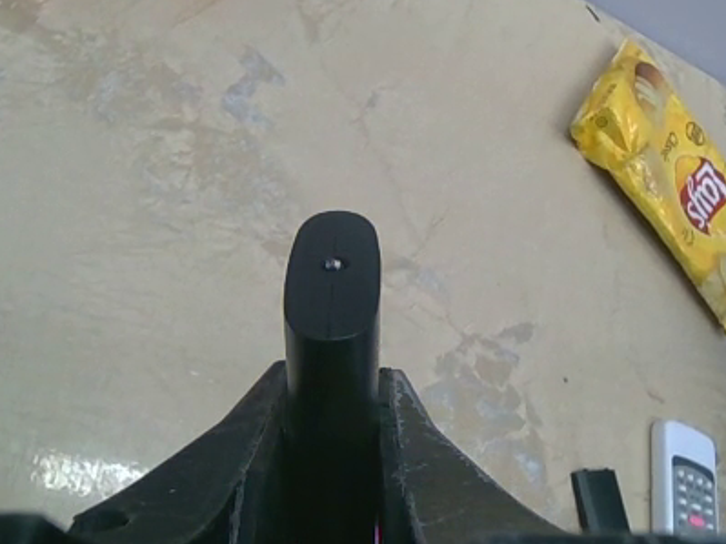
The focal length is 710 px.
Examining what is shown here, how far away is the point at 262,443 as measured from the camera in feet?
0.334

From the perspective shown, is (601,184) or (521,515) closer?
(521,515)

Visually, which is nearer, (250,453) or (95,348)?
(250,453)

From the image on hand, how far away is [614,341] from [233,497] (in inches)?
19.20

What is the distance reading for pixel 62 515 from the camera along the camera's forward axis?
1.018 feet

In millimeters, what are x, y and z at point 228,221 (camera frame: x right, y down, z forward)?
(-76, -29, 401)

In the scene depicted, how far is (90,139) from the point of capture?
1.239 ft

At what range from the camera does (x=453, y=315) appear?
45.8 cm

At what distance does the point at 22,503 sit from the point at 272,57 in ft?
0.972

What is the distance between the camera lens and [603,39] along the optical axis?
670mm

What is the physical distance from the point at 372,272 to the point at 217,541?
1.91 inches

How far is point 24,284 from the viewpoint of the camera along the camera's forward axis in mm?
336

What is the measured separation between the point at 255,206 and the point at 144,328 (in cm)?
9.9

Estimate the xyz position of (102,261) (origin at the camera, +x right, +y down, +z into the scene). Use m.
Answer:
(-0.131, -0.005, 0.358)

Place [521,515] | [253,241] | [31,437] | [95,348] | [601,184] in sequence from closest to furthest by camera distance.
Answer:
[521,515] < [31,437] < [95,348] < [253,241] < [601,184]

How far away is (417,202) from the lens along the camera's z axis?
18.77 inches

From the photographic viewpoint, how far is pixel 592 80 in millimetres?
634

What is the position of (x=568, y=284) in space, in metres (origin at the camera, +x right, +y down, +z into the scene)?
(0.152, 0.009, 0.523)

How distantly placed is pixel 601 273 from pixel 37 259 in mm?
397

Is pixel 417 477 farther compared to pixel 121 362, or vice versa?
pixel 121 362

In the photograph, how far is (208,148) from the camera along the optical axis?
0.412 meters

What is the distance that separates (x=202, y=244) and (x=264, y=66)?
0.446 ft

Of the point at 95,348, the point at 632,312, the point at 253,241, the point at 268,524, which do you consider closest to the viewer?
the point at 268,524
